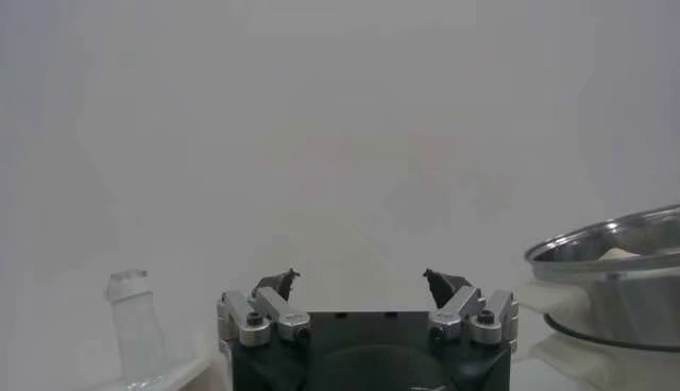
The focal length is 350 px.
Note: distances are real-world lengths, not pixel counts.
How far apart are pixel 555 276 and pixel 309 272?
0.419m

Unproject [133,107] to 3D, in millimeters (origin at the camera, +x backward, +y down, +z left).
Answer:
(-672, -173, 404)

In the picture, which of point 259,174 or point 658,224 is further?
point 259,174

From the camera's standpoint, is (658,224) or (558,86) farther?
(558,86)

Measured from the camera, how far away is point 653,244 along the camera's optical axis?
1.428ft

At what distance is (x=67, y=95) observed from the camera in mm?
679

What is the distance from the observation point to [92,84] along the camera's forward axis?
0.675 meters

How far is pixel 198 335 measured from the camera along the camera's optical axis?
0.674 m

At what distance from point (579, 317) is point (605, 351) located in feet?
0.102

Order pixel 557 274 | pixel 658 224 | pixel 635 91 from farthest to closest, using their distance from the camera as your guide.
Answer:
pixel 635 91
pixel 658 224
pixel 557 274

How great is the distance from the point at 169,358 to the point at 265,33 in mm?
652

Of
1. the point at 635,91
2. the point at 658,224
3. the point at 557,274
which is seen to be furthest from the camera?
the point at 635,91

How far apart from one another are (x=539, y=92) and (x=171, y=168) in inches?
27.28

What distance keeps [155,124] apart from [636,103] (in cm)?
87.5

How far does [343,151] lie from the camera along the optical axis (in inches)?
25.23

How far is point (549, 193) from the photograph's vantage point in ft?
2.008

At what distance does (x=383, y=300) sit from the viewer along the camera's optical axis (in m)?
0.637

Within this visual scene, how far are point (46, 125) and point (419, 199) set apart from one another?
0.738 metres

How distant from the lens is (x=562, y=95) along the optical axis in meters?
0.613

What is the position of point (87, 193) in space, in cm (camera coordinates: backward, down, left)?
(-68.4, -0.6, 50.2)

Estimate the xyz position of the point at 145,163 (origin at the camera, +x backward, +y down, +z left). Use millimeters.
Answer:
(-674, -66, 382)

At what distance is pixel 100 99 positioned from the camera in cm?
67.5

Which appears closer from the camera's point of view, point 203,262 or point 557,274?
point 557,274
